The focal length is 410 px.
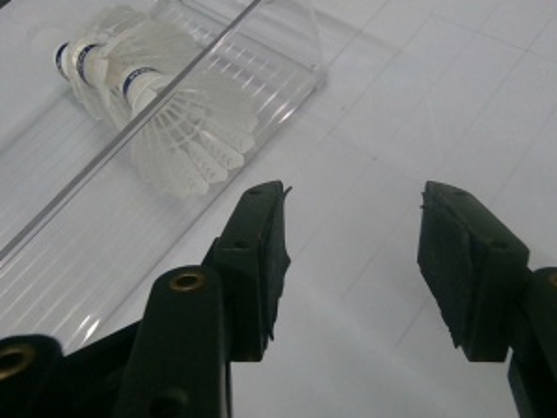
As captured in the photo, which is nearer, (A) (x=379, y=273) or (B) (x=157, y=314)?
(B) (x=157, y=314)

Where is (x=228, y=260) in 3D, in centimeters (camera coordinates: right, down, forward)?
(-0.9, 0.9, 7.6)

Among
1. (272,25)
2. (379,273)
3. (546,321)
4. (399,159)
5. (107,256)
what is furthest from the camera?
(272,25)

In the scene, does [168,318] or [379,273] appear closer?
[168,318]

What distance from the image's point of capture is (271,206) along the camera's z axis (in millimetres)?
93

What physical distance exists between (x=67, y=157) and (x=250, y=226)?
218mm

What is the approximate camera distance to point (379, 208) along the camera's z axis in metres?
0.196

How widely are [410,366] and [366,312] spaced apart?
29mm

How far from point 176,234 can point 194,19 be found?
0.527ft

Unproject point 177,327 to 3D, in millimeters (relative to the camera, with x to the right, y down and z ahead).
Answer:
(-15, 18, 63)

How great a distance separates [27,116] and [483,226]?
0.303 m

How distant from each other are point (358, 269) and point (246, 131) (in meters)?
0.096

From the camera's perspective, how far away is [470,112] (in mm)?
204

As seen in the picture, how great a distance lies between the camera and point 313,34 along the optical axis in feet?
0.836

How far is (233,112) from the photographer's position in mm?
223

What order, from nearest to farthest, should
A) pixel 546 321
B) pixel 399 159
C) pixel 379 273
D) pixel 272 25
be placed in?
pixel 546 321, pixel 379 273, pixel 399 159, pixel 272 25

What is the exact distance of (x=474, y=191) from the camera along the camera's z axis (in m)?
0.187

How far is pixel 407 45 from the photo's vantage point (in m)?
0.232

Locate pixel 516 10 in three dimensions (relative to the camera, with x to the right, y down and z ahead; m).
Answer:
(0.141, -0.117, 0.223)

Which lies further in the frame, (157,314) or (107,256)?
(107,256)

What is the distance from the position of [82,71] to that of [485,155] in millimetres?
216

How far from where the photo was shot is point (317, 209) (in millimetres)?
204

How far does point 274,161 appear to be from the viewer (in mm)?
223
